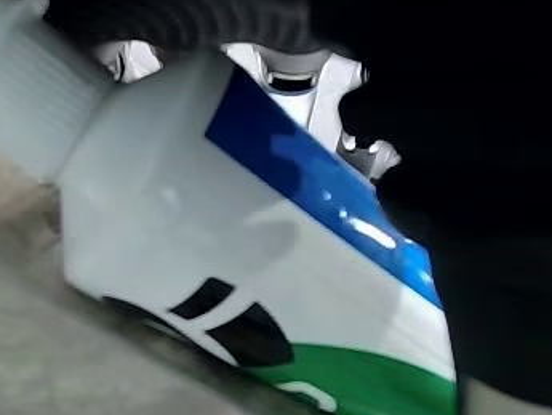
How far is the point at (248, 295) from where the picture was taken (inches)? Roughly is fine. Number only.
4
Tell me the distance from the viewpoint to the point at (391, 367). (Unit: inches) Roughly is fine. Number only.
4
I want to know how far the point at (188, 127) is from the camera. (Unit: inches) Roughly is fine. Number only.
4
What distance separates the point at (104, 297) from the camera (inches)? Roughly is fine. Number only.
4
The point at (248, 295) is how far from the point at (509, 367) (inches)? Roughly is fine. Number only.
2
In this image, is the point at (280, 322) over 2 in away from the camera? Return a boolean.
true
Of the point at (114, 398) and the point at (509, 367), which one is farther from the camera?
point at (114, 398)
